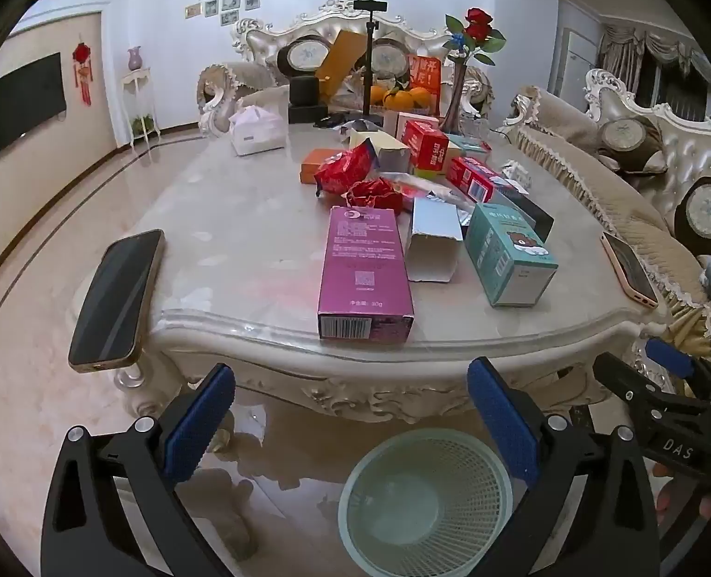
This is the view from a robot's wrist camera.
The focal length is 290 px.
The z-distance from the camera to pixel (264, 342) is 7.3 in.
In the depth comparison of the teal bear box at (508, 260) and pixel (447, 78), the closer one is the teal bear box at (508, 260).
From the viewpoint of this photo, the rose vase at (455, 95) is 21.2 in away.
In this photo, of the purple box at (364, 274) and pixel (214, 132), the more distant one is pixel (214, 132).
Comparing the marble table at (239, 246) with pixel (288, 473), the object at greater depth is pixel (288, 473).
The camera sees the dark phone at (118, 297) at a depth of 7.0 in.
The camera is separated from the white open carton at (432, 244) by 8.1 in.
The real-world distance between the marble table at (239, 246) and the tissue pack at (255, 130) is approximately 11.6 in.
